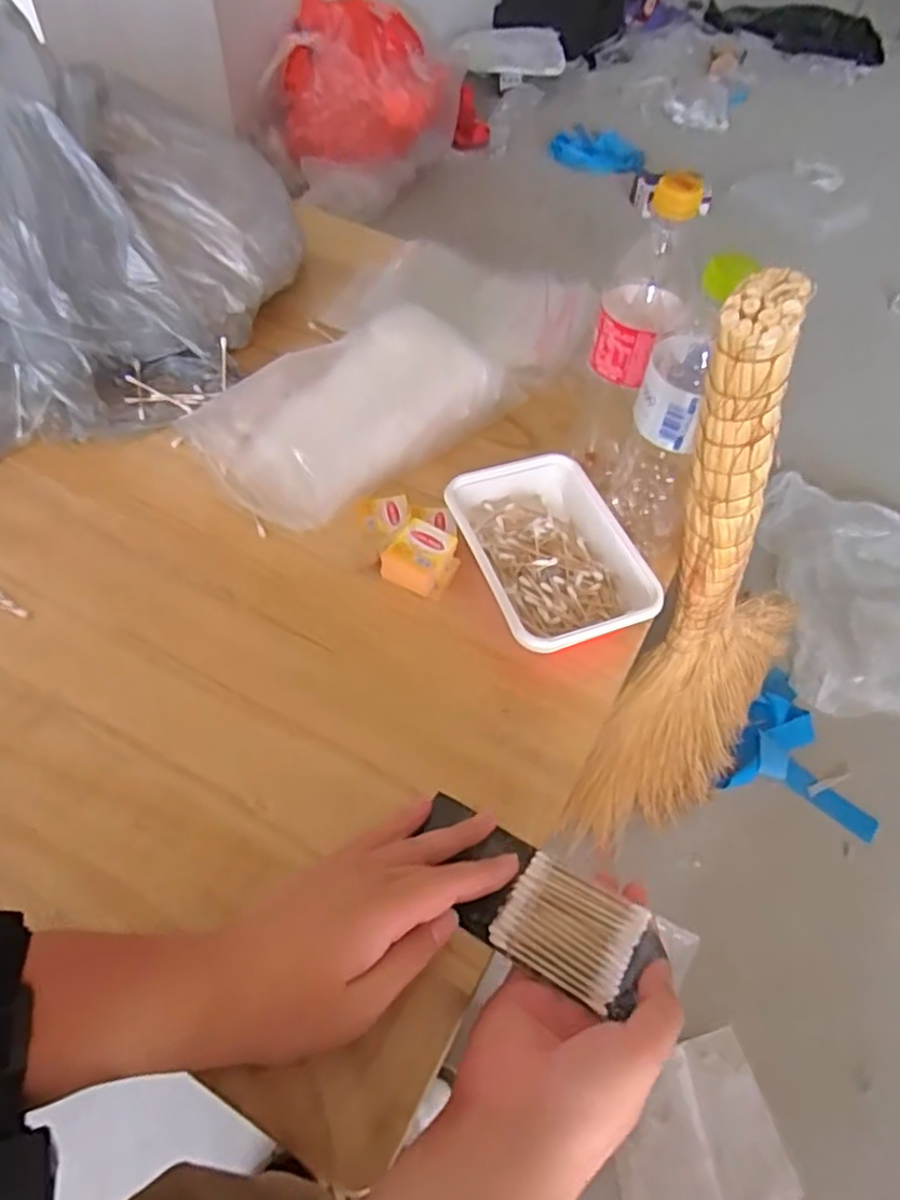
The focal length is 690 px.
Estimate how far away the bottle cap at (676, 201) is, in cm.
43.0
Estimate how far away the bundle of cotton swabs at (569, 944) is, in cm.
38.8
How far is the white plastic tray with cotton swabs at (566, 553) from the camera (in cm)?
53.0
